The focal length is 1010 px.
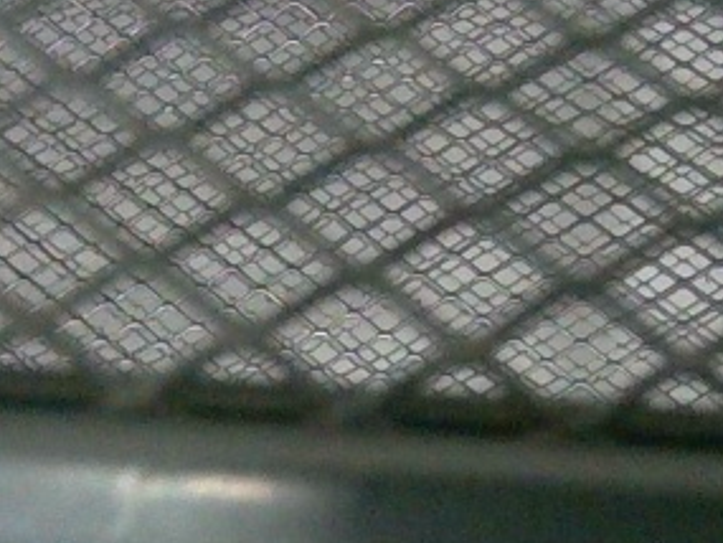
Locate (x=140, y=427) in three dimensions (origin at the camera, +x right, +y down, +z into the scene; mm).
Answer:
(-15, 11, 69)

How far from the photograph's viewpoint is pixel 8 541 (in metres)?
0.066

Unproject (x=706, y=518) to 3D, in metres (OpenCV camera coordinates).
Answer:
(0.022, 0.016, 0.062)

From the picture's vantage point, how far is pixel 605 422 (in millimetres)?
68

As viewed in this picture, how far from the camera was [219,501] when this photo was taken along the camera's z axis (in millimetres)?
65

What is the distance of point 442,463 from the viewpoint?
0.065 meters

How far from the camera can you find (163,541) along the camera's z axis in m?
0.065

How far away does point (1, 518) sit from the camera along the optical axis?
0.218ft

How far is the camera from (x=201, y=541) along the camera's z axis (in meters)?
0.065

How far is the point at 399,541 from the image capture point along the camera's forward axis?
2.51 inches

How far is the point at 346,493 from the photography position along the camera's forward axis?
65 millimetres

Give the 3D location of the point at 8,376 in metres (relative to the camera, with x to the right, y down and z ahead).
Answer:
(-0.025, 0.008, 0.075)
